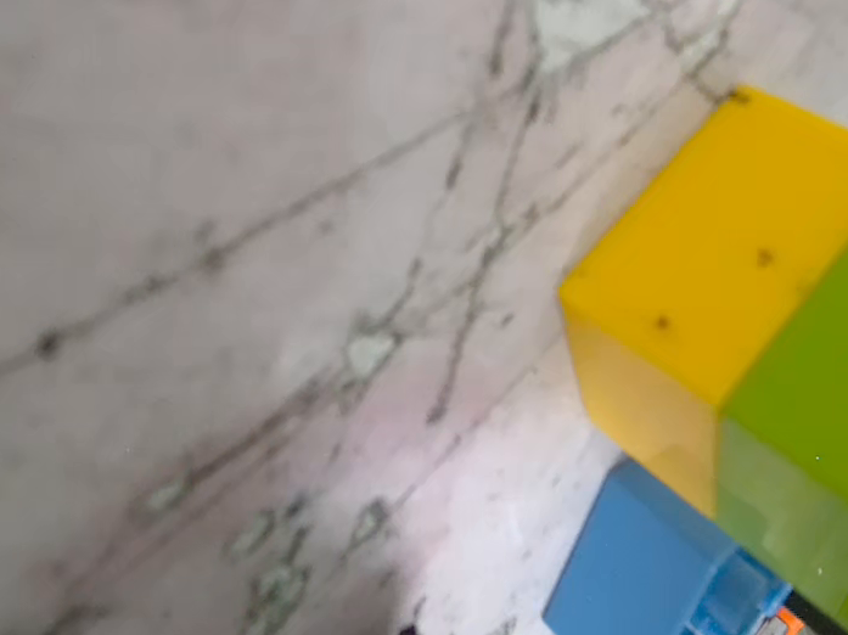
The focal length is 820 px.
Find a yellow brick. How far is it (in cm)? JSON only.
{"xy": [702, 270], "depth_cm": 8.0}
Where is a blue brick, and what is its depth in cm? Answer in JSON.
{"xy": [662, 600], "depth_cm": 11.9}
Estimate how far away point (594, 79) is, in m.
0.07
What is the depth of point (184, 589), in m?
0.06
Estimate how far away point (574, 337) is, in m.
0.09
